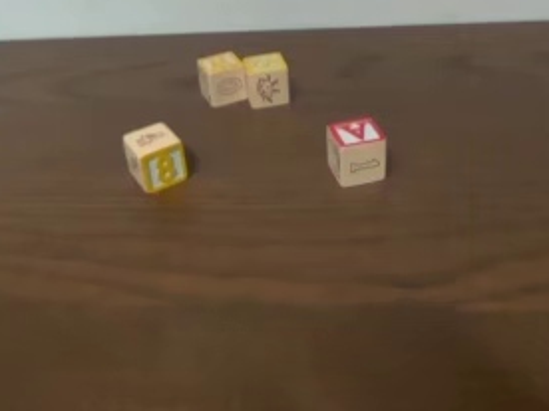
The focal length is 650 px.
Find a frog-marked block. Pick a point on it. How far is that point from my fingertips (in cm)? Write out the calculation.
Where the fingertips would meet: pixel (257, 351), depth: about 9.5 cm
Frog-marked block: pixel (152, 145), depth: about 39.6 cm
Ahead = object depth - fingertip depth = 39.6 - 9.5 = 30.1 cm
Right of the fingertips: about -6.5 cm
Down from the fingertips: about -1.6 cm
Straight-line distance = sqrt(ahead^2 + right^2 + down^2) = sqrt(30.1^2 + (-6.5)^2 + (-1.6)^2) = 30.8 cm
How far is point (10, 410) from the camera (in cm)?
28.2
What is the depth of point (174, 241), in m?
0.370
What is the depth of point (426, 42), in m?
0.563
